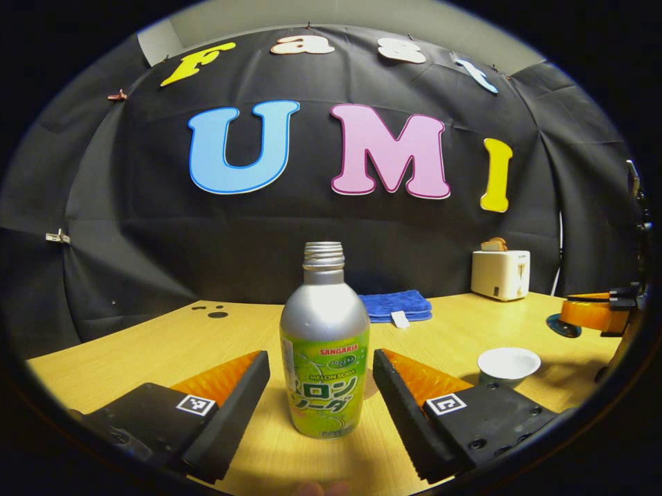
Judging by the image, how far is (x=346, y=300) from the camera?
0.461ft

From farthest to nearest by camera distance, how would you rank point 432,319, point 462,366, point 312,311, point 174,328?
point 432,319, point 174,328, point 462,366, point 312,311

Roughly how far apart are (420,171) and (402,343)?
49.5 cm

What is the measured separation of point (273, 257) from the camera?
1.836 feet

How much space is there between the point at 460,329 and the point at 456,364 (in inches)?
6.15

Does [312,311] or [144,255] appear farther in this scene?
[144,255]

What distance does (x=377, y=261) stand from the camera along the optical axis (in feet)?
1.96

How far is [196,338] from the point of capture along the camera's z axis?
1.094 feet

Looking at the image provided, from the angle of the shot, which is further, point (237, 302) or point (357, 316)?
point (237, 302)

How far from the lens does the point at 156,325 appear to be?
0.36 meters

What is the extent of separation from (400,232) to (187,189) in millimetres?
597

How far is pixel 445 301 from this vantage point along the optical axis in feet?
1.99

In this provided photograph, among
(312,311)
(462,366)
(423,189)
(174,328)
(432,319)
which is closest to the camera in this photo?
(312,311)

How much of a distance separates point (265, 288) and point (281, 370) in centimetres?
34.7

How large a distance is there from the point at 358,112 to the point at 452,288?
690mm

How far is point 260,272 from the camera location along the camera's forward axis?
0.57 meters

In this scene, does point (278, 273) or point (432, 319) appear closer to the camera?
point (432, 319)

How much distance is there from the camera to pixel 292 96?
0.48m

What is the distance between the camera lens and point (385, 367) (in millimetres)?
117

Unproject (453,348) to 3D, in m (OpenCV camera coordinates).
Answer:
(0.210, 0.190, 0.297)

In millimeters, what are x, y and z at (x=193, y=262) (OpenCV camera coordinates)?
(-382, 45, 528)

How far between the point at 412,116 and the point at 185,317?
0.89 meters

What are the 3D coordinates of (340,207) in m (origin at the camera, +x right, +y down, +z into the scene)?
(0.026, -0.116, 0.549)
